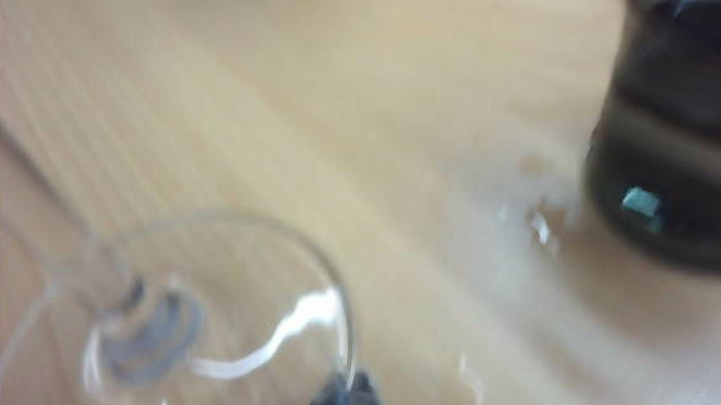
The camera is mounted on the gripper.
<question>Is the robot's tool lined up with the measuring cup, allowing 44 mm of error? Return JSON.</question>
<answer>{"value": false}</answer>
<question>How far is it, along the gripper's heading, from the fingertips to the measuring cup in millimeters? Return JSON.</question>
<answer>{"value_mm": 32}</answer>
